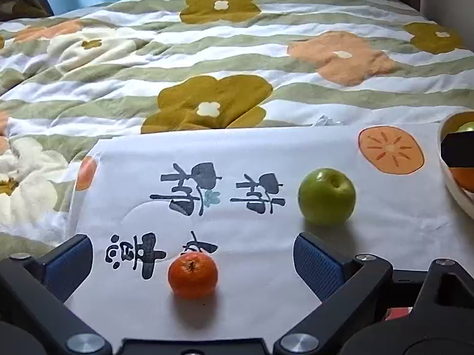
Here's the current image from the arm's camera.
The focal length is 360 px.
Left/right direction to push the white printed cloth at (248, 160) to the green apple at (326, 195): right.
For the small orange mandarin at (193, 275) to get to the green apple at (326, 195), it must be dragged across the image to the right.
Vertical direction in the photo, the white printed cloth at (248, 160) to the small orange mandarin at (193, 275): down.
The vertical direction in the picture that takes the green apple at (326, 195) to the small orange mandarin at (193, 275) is down.
